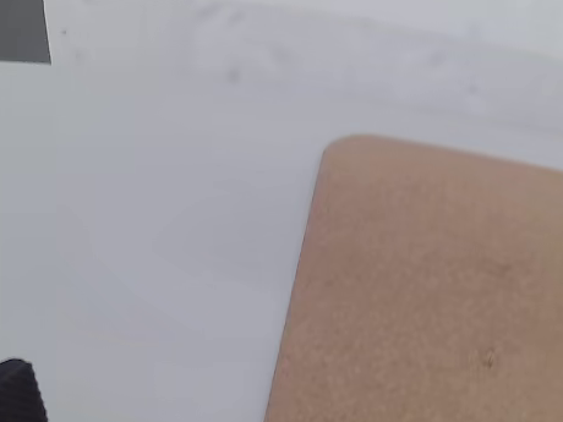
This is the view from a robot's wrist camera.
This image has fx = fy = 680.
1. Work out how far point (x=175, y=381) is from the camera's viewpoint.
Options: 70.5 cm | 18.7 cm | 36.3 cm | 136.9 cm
36.3 cm
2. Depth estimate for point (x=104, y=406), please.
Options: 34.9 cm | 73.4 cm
34.9 cm
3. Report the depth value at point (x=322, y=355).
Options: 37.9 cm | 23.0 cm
37.9 cm
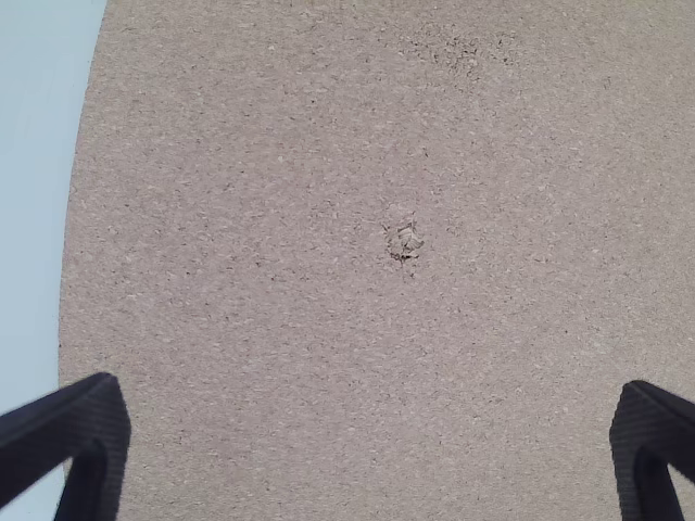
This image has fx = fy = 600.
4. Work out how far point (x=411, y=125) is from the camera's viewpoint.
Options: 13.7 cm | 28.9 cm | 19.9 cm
19.9 cm
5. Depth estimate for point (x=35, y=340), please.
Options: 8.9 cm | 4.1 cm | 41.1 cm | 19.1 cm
19.1 cm
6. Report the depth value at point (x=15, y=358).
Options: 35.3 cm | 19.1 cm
19.1 cm
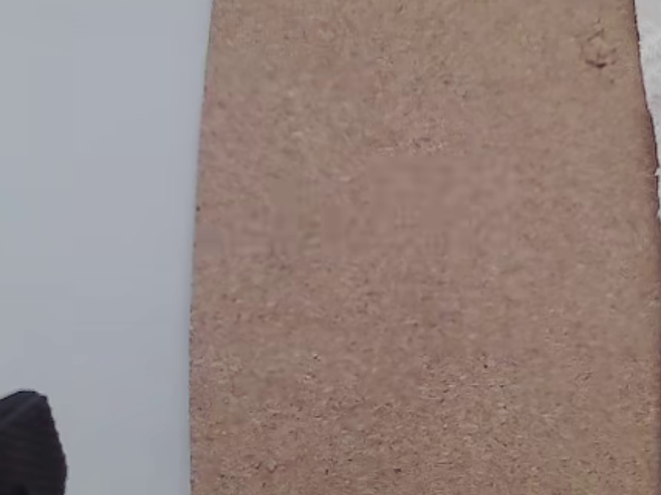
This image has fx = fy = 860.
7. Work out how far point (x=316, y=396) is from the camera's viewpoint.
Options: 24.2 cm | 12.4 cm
24.2 cm
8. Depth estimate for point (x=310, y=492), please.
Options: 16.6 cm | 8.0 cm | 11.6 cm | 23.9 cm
23.9 cm
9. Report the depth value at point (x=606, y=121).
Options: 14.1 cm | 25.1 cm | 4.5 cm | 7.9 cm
25.1 cm
